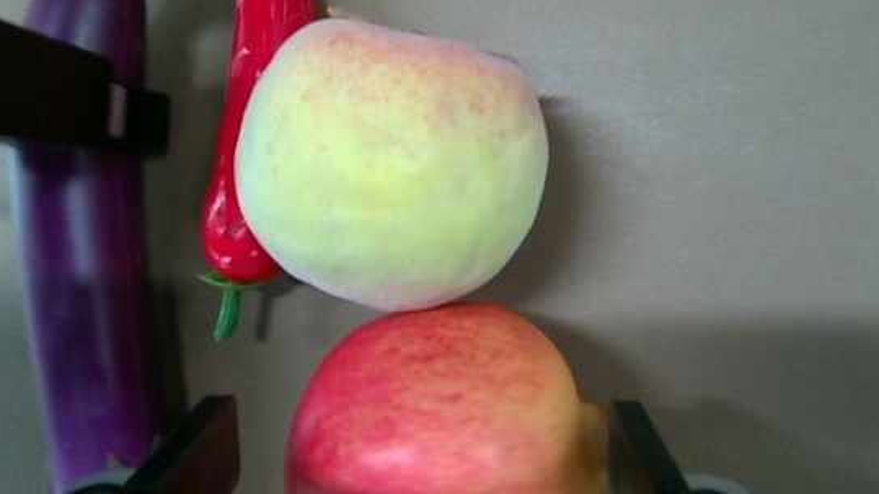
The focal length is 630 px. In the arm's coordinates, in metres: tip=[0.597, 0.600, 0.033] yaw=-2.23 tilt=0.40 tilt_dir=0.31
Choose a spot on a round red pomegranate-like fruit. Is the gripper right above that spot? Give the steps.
Round red pomegranate-like fruit: pixel (442, 444)
Spot straight below the gripper: (428, 413)
Gap right in the image ≈ 0.016 m
Gap up in the image ≈ 0.002 m
Image right, in the arm's axes = (cos(yaw), sin(yaw)) = (cos(-2.23), sin(-2.23)) = (-0.612, -0.790)
Image up, in the arm's axes = (-sin(yaw), cos(yaw)) = (0.790, -0.612)
Move = gap right * image right + gap up * image up = 0.016 * (-0.612, -0.790) + 0.002 * (0.790, -0.612) = (-0.008, -0.014) m
Target = tip + move = (0.597, 0.600) + (-0.008, -0.014) = (0.589, 0.586) m
Length of the move = sqrt((-0.008)^2 + (-0.014)^2) = 0.016 m
Lined up (within 0.02 m)? 0.016 < 0.02, so yes
